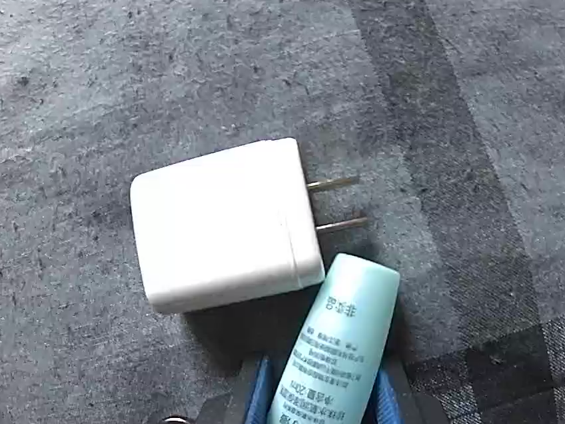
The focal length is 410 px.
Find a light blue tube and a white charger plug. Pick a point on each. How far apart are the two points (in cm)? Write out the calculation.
Light blue tube: pixel (328, 379), depth ≈ 10.2 cm
White charger plug: pixel (224, 226), depth ≈ 10.5 cm
Offset in the image plane ≈ 4.8 cm
Depth offset = 10.5 - 10.2 = 0.3 cm
Straight-line distance = sqrt(offset in the image plane^2 + depth offset^2) = sqrt(4.8^2 + 0.3^2) = 4.8 cm
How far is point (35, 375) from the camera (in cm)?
12.1
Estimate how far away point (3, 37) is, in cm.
12.5
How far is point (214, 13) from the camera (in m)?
0.125
